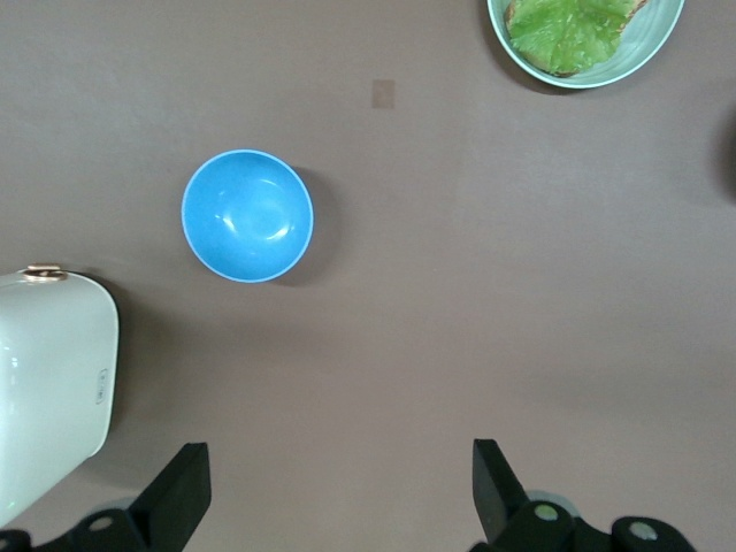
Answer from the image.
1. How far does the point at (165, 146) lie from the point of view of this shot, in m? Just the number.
0.494
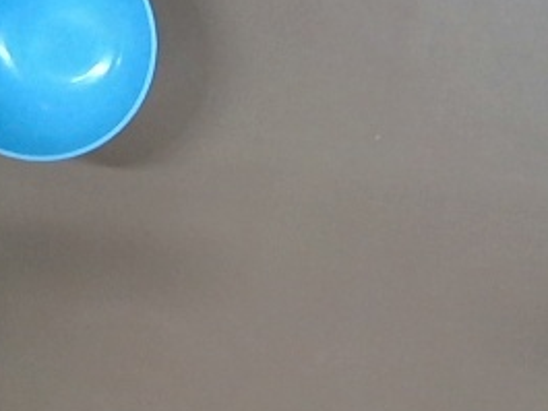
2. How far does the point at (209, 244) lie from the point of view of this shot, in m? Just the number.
0.525
